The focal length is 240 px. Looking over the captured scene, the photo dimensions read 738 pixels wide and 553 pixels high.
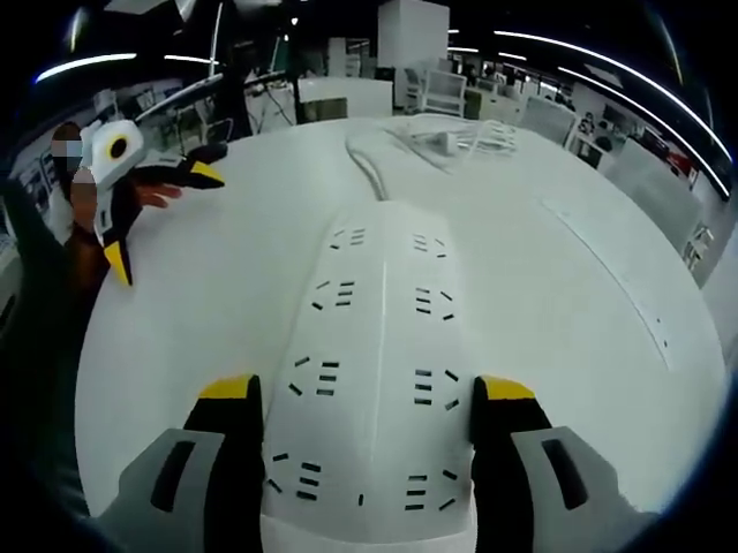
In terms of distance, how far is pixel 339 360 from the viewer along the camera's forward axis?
118mm

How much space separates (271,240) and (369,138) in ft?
0.964

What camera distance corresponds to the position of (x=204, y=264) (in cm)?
18.4

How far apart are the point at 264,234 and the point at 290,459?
0.601 feet

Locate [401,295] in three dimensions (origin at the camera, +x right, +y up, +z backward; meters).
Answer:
(0.021, -0.013, -0.146)

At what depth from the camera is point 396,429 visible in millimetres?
92

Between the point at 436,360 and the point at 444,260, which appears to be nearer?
the point at 436,360

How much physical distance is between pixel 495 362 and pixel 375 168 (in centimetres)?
26.2

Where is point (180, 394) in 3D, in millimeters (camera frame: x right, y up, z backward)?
(-119, -77, -108)

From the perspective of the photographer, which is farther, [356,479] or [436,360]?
[436,360]

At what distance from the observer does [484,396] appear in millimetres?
91

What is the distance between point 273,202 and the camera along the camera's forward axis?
245 mm

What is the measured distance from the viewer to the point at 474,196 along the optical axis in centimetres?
25.2

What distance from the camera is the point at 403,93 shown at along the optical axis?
3.146 m

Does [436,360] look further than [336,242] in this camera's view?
No

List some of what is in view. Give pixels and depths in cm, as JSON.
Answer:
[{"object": "power strip", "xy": [376, 370], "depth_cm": 11.2}]

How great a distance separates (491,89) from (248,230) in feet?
14.354

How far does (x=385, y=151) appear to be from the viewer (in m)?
0.341
